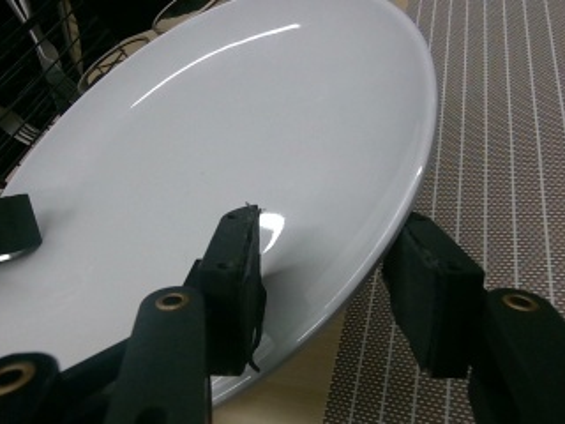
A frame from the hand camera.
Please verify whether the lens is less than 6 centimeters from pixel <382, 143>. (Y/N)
N
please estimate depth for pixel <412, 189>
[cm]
8.7 centimeters
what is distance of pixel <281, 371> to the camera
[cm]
19.1 centimeters
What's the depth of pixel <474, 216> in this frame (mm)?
197 millimeters
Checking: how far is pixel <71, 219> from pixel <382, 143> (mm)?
149 millimeters
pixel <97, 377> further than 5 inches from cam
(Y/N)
N
